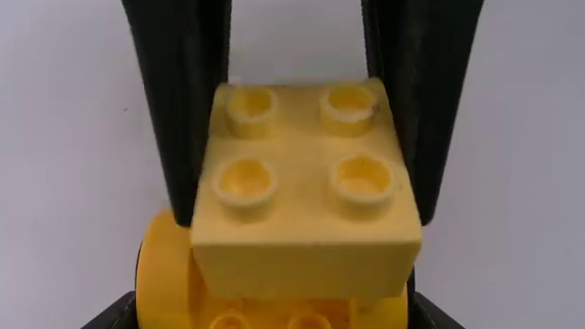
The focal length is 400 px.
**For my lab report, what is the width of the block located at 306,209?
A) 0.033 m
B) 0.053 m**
A) 0.033 m

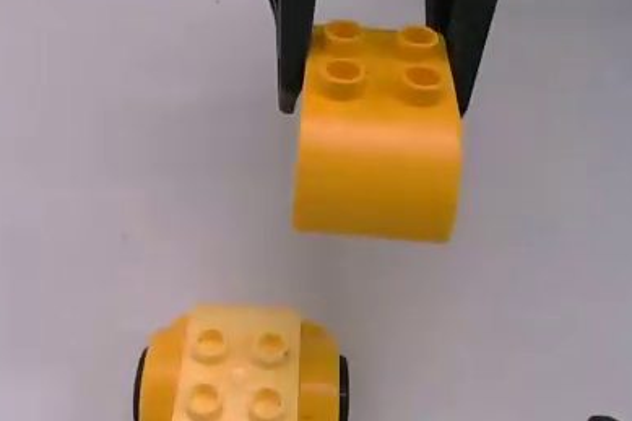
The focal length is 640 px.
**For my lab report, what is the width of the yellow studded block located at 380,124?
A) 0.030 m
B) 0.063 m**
A) 0.030 m

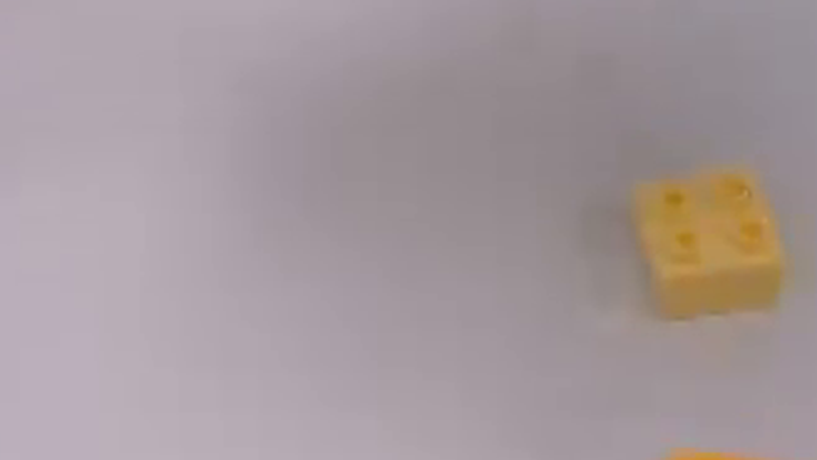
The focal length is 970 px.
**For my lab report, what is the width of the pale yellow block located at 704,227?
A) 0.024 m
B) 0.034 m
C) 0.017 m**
B) 0.034 m

